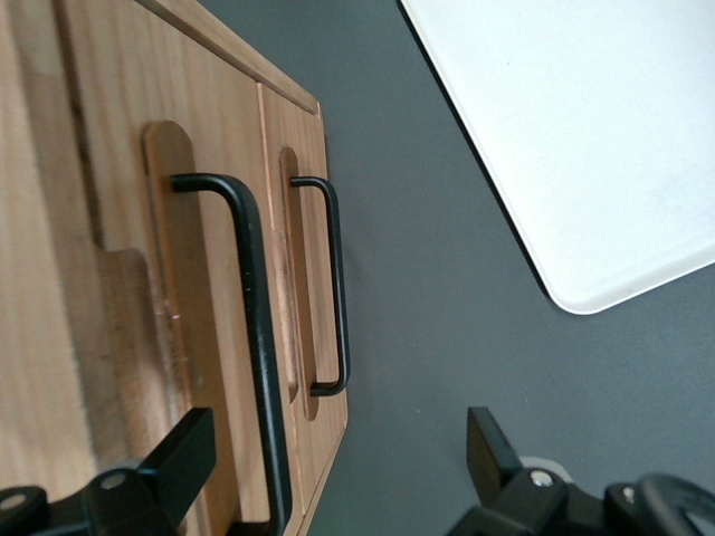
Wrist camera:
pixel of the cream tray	(582, 144)
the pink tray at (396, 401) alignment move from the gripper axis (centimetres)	Not visible
